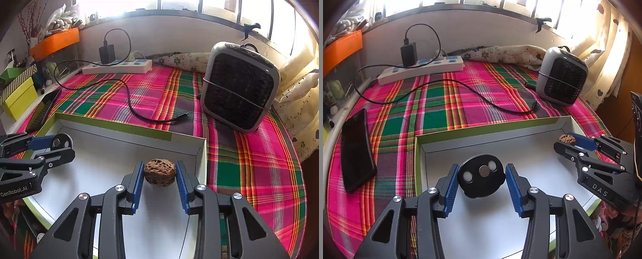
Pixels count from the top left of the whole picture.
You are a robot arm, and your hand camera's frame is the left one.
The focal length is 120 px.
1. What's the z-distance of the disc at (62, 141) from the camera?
roughly 12.6 centimeters
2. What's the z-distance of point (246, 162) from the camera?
roughly 14.2 centimeters
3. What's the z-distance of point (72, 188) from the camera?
roughly 11.3 centimeters
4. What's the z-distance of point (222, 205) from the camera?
roughly 6.2 centimeters
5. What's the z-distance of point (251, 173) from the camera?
roughly 13.2 centimeters
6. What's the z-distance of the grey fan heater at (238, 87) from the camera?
roughly 13.7 centimeters
